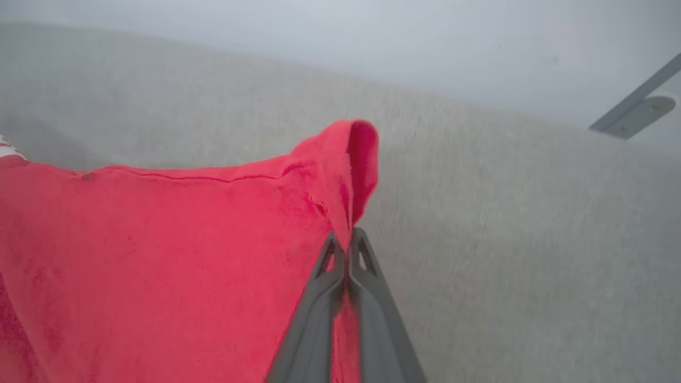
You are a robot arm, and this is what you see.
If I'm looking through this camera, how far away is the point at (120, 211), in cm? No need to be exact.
That's 23 cm.
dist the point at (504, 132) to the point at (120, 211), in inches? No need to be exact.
approx 14 in
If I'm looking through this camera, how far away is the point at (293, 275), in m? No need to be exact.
About 0.19 m.
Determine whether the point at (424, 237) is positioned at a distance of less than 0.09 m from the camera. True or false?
false
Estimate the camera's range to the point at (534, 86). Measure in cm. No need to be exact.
33 cm or so.
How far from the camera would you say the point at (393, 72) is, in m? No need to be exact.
I'd estimate 0.36 m.
